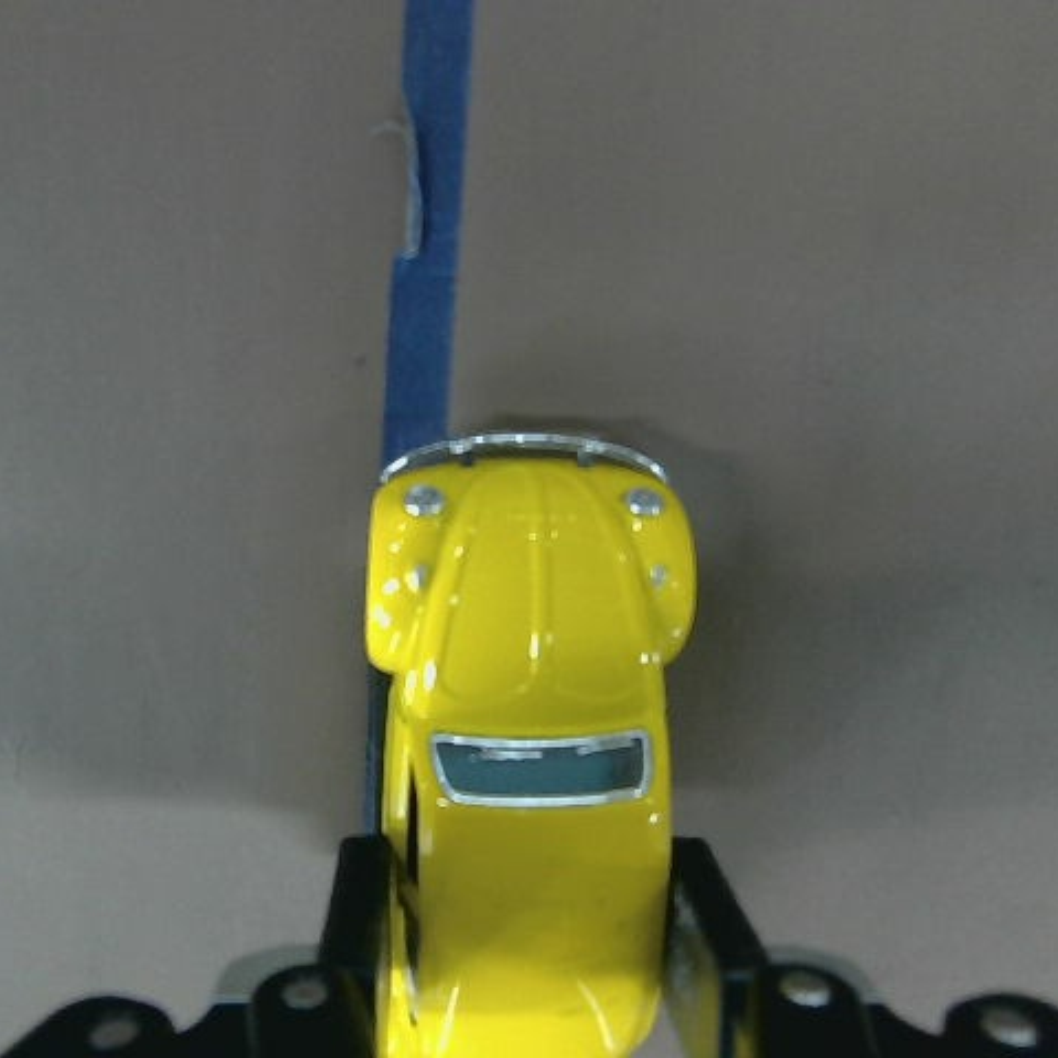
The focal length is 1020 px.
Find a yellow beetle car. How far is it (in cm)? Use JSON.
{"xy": [532, 750], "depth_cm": 13.4}
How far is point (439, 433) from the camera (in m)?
0.160
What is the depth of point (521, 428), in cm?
16.1
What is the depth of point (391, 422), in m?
0.159
